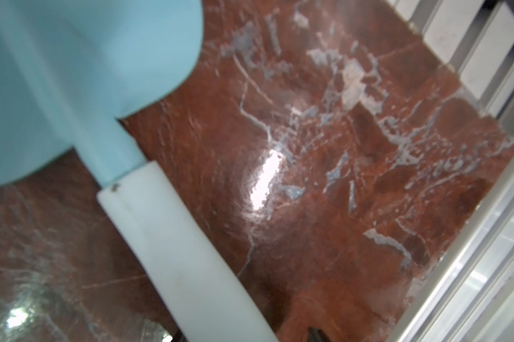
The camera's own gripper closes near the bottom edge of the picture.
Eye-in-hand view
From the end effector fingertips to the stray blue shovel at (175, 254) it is 5.4cm.
